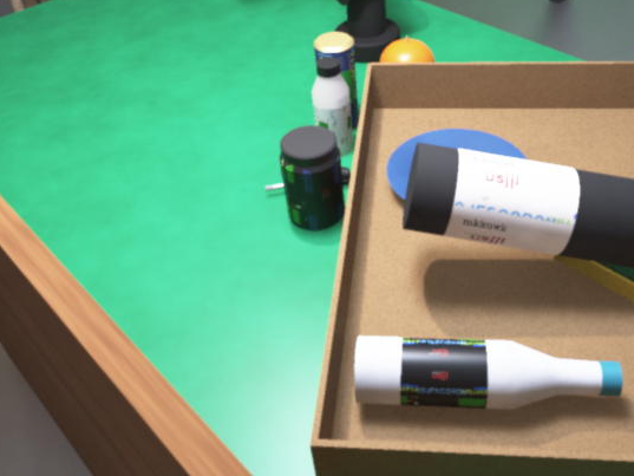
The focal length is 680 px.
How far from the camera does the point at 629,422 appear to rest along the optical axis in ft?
1.940

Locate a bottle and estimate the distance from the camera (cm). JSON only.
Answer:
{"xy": [471, 373], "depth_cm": 58.2}

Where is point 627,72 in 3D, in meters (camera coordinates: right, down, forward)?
(0.427, -0.228, 0.910)

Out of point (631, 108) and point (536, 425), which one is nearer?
point (536, 425)

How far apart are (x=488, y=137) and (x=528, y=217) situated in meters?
0.286

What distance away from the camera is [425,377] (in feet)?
1.928

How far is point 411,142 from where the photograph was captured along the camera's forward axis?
0.897m

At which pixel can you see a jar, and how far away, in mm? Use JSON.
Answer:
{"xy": [312, 177], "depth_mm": 760}

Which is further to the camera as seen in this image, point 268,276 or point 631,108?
point 631,108

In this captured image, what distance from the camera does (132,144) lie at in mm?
995

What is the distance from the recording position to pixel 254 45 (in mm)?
1193

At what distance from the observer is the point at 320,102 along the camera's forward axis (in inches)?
34.32

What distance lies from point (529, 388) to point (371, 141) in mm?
463

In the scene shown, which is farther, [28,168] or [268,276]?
[28,168]

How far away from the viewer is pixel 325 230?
820 millimetres

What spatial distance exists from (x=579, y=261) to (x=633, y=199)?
4.35 inches

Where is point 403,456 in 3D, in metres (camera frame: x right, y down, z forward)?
(0.066, 0.167, 0.523)

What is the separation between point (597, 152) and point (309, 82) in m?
0.455

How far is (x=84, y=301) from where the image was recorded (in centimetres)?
39.7
